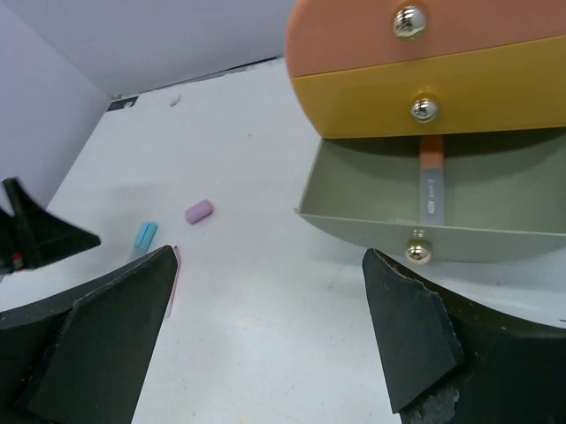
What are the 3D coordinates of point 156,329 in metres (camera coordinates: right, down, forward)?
(-0.047, 0.042, 0.127)

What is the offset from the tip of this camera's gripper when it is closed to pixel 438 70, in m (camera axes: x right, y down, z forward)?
(0.116, -0.121, 0.094)

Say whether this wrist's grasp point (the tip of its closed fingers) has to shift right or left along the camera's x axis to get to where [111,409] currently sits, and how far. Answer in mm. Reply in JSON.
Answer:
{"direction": "left", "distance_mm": 41}

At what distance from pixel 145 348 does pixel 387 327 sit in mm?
83

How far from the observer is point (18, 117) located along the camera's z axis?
0.754 meters

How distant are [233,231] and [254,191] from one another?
0.221 ft

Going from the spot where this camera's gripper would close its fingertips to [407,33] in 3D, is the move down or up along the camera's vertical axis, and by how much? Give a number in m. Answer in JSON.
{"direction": "up", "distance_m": 0.131}

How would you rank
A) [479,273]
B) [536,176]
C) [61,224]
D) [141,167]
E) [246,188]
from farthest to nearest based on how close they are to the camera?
[141,167] → [246,188] → [61,224] → [479,273] → [536,176]

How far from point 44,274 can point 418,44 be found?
71.5cm

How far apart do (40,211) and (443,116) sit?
42.1cm

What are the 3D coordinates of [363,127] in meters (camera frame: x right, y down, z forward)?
(0.075, -0.083, 0.321)

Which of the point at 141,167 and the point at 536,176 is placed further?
the point at 141,167

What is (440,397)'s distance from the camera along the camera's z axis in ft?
0.256

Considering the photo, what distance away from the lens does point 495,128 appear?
0.898 feet

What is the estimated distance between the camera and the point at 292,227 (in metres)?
0.441

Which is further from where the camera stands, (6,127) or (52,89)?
(52,89)

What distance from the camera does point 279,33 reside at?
2.088 ft

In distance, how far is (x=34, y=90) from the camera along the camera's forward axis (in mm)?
779

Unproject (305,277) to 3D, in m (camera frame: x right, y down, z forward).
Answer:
(0.026, 0.069, 0.398)

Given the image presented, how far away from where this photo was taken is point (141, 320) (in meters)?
0.114

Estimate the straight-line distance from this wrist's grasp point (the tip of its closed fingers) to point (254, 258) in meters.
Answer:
0.298

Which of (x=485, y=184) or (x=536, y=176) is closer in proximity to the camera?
(x=536, y=176)

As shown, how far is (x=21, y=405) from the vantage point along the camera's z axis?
66mm

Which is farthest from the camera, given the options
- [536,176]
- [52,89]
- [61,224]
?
[52,89]

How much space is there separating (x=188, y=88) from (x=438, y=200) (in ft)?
1.953

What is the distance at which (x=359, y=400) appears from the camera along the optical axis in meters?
0.313

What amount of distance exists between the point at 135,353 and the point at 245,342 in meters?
0.300
